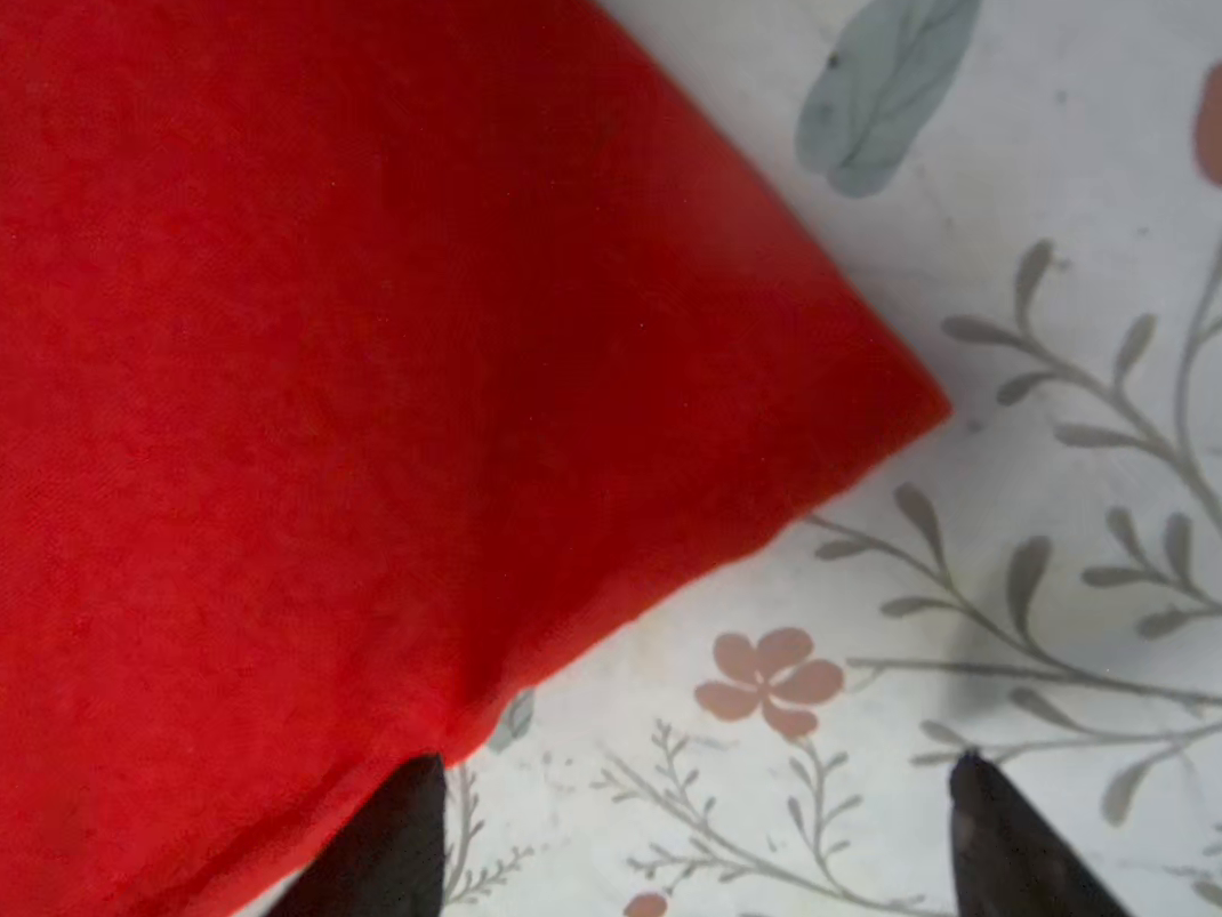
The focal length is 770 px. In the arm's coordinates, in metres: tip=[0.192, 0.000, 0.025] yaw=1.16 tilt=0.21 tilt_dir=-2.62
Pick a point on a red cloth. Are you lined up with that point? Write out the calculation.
Red cloth: at (239, 335)
Spot straight below the gripper: (708, 701)
Gap right in the image ≈ -0.061 m
Gap up in the image ≈ 0.049 m
Image right, in the arm's axes = (cos(yaw), sin(yaw)) = (cos(1.16), sin(1.16)) = (0.399, 0.917)
Image up, in the arm's axes = (-sin(yaw), cos(yaw)) = (-0.917, 0.399)
Move = gap right × image right + gap up × image up = -0.061 × (0.399, 0.917) + 0.049 × (-0.917, 0.399) = (-0.069, -0.036) m
Target = tip + move = (0.192, 0.000) + (-0.069, -0.036) = (0.123, -0.036) m
Distance to move = √((-0.069)² + (-0.036)²) = 0.078 m
Lined up (within 0.02 m)? 0.078 ≥ 0.02, so no
